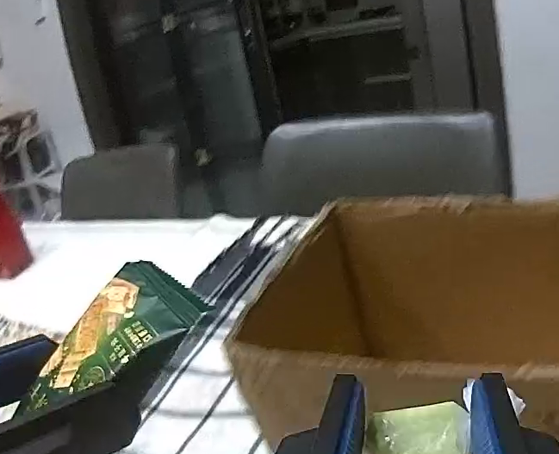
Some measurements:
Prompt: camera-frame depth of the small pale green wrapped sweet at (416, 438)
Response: around 0.116 m

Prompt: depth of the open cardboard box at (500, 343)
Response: around 0.334 m

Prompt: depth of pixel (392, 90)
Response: around 3.372 m

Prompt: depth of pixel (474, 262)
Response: around 0.316 m

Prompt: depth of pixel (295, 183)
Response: around 0.786 m

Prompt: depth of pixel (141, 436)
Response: around 0.422 m

